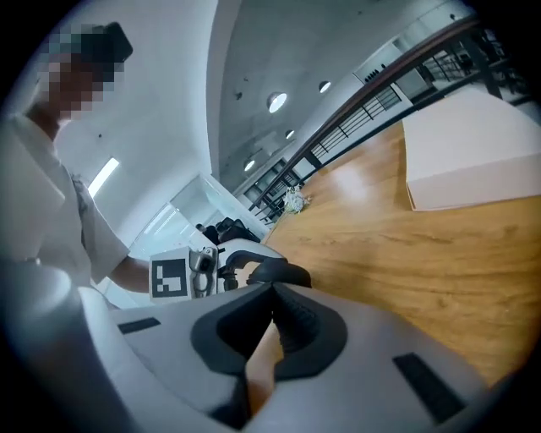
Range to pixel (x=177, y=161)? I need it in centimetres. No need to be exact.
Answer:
223 cm
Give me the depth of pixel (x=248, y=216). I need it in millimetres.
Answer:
2701 mm
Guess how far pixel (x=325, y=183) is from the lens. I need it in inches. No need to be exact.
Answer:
21 in
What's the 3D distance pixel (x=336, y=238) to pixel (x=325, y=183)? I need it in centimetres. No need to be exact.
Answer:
37 cm
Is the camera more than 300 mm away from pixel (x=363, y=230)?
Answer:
no
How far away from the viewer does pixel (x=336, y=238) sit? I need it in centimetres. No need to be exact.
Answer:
26 cm
